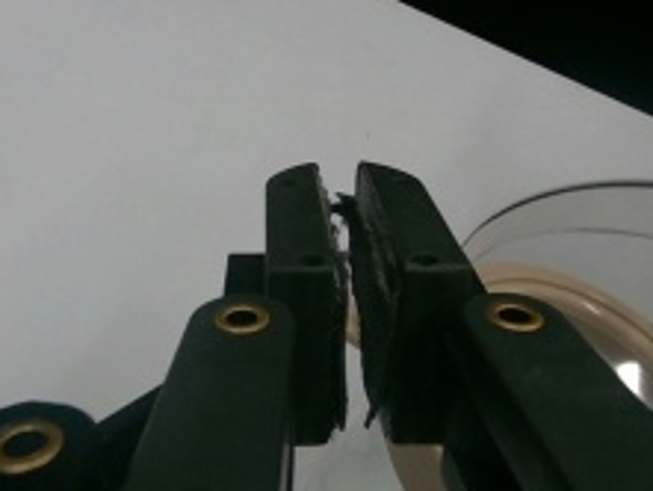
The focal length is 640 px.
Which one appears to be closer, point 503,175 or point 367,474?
point 367,474

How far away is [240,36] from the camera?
39.8 cm

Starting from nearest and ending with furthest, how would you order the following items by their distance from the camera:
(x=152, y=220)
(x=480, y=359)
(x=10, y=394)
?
(x=480, y=359) < (x=10, y=394) < (x=152, y=220)

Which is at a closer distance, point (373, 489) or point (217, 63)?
point (373, 489)

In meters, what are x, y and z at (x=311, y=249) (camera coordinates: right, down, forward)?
(-0.002, 0.001, 0.088)

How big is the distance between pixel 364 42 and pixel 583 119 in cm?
16.3

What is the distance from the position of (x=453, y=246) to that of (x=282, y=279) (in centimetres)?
2.4

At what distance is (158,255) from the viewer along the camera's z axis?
0.252m

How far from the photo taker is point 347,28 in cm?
45.3

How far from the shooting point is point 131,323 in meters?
0.227

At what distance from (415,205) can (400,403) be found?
3.0 centimetres

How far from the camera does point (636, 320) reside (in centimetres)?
16.5

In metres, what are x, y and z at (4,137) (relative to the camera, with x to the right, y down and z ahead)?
(-0.140, -0.047, 0.270)

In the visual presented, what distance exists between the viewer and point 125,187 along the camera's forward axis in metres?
0.273

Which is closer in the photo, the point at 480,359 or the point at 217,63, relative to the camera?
the point at 480,359

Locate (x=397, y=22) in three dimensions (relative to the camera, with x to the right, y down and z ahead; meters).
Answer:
(0.053, -0.168, 0.482)

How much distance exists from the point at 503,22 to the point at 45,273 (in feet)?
1.911

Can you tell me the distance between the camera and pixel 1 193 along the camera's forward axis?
0.812ft

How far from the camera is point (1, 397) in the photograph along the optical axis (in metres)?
0.193

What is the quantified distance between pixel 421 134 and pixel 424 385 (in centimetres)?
30.9

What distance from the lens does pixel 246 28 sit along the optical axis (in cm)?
40.9

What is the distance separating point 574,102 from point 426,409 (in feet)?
1.443

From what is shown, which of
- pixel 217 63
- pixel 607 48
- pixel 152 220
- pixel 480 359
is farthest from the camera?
pixel 607 48
